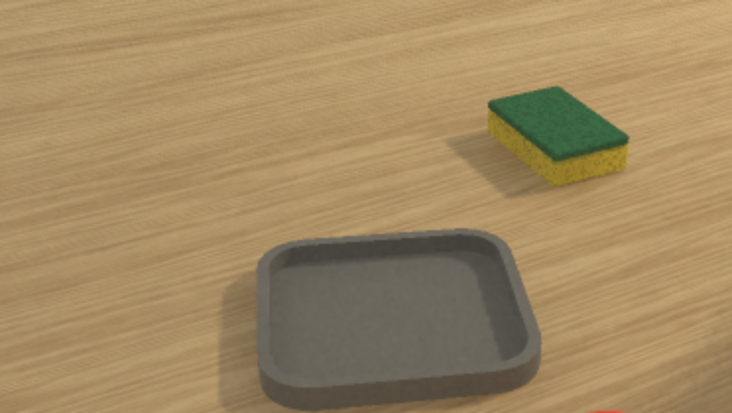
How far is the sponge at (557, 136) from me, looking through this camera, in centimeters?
About 75 centimetres from the camera.

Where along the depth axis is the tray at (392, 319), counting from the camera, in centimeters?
Around 62 centimetres.

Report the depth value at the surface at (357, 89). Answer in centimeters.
Around 87 centimetres.

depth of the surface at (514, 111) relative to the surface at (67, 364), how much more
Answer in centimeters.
Estimated 18 centimetres.

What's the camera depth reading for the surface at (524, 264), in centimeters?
Maybe 67 centimetres.

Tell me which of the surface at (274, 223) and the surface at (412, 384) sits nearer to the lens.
That would be the surface at (412, 384).

